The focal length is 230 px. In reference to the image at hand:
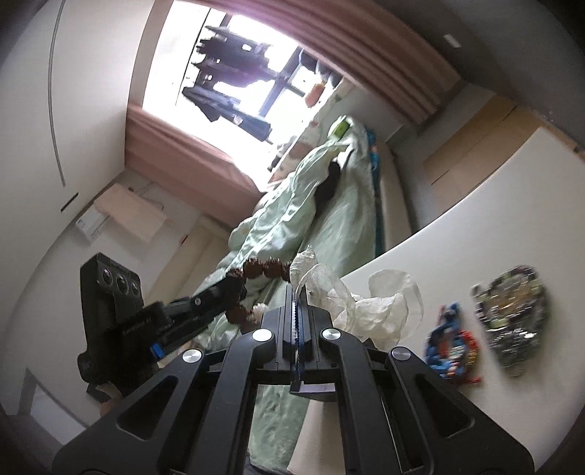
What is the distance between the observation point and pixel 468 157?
76.4 cm

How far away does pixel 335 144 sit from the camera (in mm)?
821

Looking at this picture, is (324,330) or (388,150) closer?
(324,330)

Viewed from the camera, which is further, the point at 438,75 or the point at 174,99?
the point at 174,99

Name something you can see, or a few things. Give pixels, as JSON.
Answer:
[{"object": "table", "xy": [494, 190]}, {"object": "crumpled clear plastic bag", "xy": [369, 303]}, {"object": "dark multicolour bead bracelet", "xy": [514, 318]}]

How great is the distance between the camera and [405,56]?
937 mm

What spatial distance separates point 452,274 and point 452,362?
0.10m

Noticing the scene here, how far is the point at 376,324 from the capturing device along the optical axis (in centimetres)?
12.9

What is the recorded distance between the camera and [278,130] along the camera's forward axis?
259.8cm

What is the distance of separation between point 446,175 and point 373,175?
1.304 feet

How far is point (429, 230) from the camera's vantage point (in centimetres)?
27.5

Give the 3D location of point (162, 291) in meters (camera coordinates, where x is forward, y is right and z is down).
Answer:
(2.002, -1.356, 0.594)

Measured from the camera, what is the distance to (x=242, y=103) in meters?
2.30

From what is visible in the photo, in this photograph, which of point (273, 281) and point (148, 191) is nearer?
point (273, 281)

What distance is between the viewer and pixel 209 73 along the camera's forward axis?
1683 mm

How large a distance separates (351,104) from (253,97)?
1.54 metres

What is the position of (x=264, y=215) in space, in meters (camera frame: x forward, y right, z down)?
(1.363, -0.178, -0.118)

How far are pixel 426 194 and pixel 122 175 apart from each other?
322.5 centimetres
